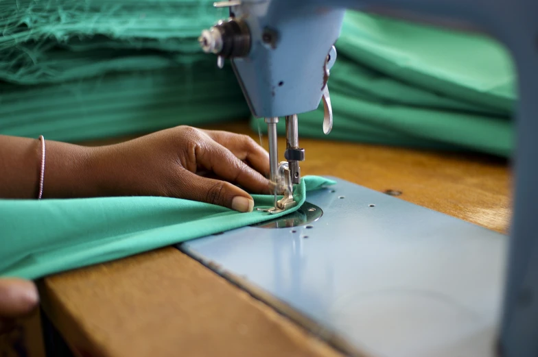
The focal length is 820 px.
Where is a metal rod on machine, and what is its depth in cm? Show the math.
Position in the image: (293, 146)
Edges: (291, 115), (295, 183)
Apparent size = sqrt((295 - 291)**2 + (183 - 115)**2) = 68 px
Actual size ~ 4.9 cm
Depth = focal length * actual size / apparent size = 820 * 4.9 / 68 = 59.1 cm
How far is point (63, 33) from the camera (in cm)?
79.8
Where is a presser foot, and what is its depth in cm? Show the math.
Position in the image: (284, 190)
Edges: (278, 212), (287, 162)
Apparent size = sqrt((287 - 278)**2 + (212 - 162)**2) = 51 px
Actual size ~ 3.8 cm
Depth = focal length * actual size / apparent size = 820 * 3.8 / 51 = 61.1 cm
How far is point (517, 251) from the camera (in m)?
0.413
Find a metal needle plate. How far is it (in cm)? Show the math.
Position in the image: (294, 218)
Edges: (251, 226), (322, 210)
Apparent size = sqrt((322 - 251)**2 + (226 - 210)**2) = 73 px
Actual size ~ 5.2 cm
Depth = focal length * actual size / apparent size = 820 * 5.2 / 73 = 58.4 cm
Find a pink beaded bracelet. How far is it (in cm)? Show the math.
Position in the image: (42, 168)
Edges: (40, 199), (42, 136)
Apparent size = sqrt((42 - 40)**2 + (199 - 136)**2) = 63 px
Actual size ~ 4.6 cm
Depth = focal length * actual size / apparent size = 820 * 4.6 / 63 = 59.9 cm
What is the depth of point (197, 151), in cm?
62.3
